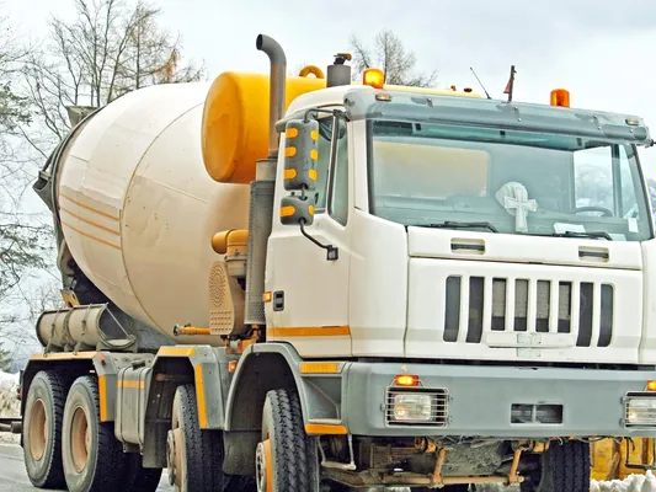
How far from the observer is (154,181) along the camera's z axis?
450 inches

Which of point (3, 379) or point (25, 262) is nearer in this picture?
point (3, 379)

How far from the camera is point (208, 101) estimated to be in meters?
10.4

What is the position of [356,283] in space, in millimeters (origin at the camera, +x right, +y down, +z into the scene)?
(163, 216, 8016)

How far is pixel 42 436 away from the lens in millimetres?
13921

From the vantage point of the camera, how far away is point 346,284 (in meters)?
8.12

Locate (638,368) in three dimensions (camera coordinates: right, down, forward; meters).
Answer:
(1.93, 0.76, 8.64)

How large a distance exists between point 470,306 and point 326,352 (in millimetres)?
911

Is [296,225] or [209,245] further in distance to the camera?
[209,245]

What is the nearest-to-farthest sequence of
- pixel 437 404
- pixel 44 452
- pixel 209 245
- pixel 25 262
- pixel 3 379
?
pixel 437 404
pixel 209 245
pixel 44 452
pixel 3 379
pixel 25 262

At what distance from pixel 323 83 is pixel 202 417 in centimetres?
262

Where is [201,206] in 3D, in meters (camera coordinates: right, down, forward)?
(-0.97, -0.31, 10.70)

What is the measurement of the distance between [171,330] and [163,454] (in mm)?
1101

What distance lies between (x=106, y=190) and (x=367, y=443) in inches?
181

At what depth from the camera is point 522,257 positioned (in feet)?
26.9

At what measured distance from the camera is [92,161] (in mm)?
12772

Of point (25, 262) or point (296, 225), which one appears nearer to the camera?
point (296, 225)

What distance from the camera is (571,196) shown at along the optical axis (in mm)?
8633

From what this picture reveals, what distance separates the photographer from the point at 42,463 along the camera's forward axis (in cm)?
1352

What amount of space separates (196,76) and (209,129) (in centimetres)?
2501

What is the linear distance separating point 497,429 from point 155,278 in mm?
4300

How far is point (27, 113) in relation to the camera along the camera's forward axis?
34903mm

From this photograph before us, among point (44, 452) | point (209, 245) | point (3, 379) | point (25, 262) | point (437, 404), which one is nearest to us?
point (437, 404)
